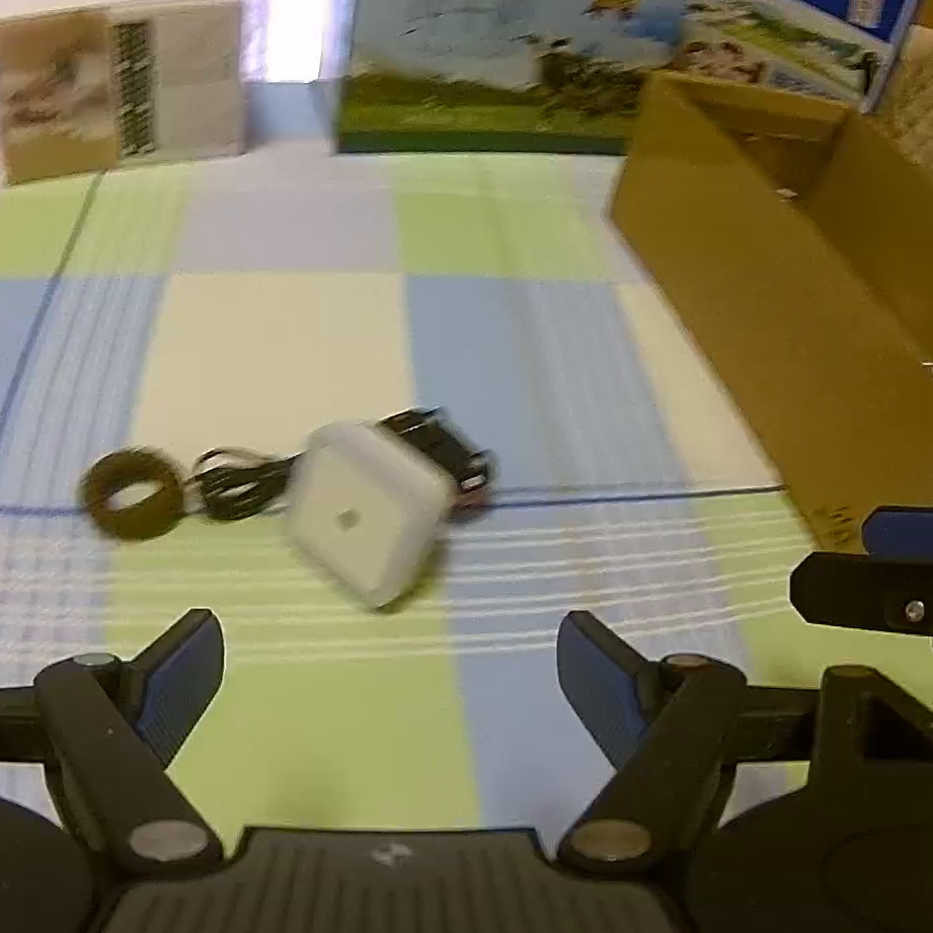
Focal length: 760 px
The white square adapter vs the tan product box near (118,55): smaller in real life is the white square adapter.
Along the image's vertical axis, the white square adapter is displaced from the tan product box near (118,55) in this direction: down.
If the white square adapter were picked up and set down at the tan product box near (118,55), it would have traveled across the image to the left.
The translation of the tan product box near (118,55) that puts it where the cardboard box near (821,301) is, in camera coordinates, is 40.5 centimeters right, 18.6 centimeters down and 9.3 centimeters back.
